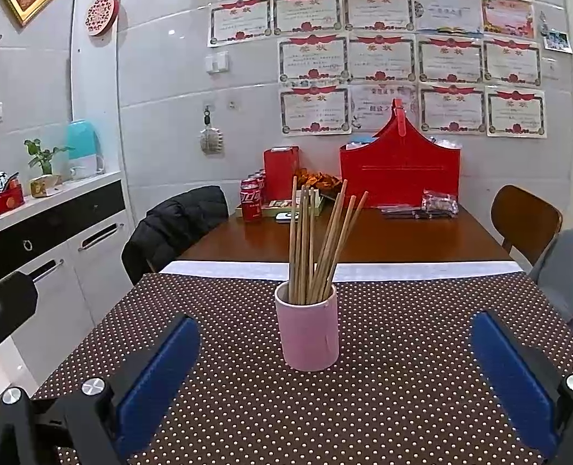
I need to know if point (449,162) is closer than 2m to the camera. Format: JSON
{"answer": true}
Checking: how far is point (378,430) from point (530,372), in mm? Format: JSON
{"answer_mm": 321}
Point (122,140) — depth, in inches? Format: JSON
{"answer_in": 58.5}
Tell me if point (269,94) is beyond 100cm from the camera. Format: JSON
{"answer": true}
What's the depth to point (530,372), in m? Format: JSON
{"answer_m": 0.066}
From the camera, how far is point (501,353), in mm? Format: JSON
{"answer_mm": 82}
